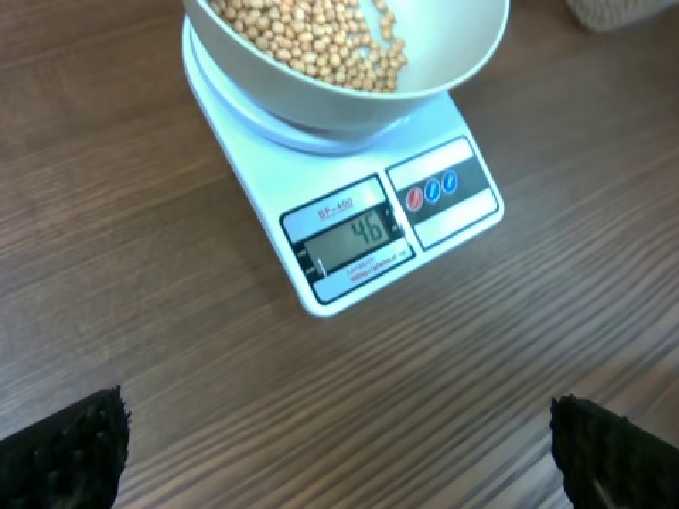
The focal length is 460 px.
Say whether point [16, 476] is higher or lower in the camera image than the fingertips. Point [16, 476] is lower in the camera image.
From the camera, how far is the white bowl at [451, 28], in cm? Estimated at 25.6 cm.
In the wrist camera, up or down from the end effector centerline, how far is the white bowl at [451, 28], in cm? Moving 7.4 cm up aligns it.
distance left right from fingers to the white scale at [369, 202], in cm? Roughly 1.2 cm to the right.
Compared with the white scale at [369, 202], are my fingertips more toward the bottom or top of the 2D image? The fingertips are nearer the bottom of the 2D image than the white scale at [369, 202].
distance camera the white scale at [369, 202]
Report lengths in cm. Roughly 26.7 cm.
